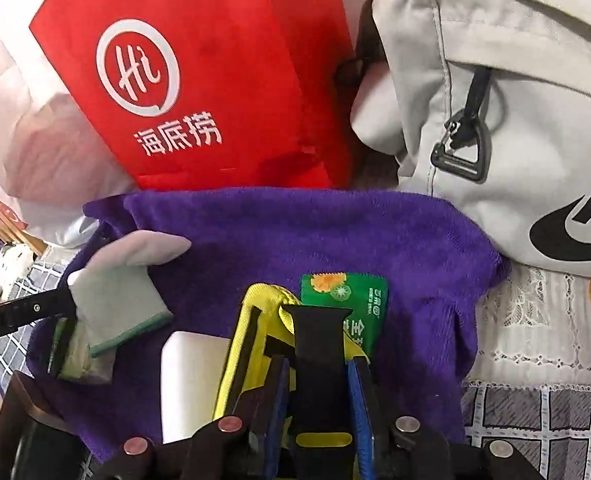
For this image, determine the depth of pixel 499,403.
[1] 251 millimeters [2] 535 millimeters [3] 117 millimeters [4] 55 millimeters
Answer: 3
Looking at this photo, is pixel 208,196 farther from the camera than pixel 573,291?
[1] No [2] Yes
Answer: 2
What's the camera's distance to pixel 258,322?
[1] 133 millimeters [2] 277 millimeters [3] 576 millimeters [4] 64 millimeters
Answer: 1
